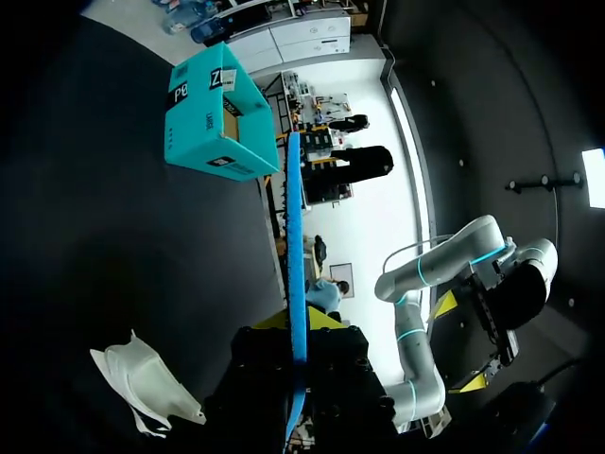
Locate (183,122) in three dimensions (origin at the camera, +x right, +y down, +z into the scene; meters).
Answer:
(-0.239, -0.224, 0.312)

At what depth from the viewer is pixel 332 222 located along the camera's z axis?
124.87 inches

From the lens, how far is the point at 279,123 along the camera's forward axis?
10.552ft

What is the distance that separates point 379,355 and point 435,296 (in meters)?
1.721

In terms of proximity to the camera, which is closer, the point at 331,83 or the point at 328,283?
the point at 328,283

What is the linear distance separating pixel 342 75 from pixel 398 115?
49.32 inches

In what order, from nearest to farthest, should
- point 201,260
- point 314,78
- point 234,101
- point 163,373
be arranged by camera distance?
point 163,373 < point 201,260 < point 234,101 < point 314,78

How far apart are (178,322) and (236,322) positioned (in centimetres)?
24.1

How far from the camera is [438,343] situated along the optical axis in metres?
2.658

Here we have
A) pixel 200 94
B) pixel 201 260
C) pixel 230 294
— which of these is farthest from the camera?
pixel 230 294

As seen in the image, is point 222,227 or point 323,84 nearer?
point 222,227

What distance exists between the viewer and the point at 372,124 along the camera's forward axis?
293.5cm

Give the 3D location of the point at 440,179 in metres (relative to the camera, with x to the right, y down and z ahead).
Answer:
(2.175, -0.819, 2.469)

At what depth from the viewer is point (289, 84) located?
266.8cm

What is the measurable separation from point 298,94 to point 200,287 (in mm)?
3365

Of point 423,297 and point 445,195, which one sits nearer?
point 445,195

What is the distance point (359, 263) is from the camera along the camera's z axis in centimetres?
318.1

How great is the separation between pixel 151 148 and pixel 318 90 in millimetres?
3675

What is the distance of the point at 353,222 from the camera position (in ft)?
10.267

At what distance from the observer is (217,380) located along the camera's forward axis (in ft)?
1.183

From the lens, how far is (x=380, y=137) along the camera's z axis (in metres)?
2.942

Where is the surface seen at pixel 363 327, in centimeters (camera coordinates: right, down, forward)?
(116.6, 178.4, 329.4)

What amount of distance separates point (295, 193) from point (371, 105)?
3829 millimetres
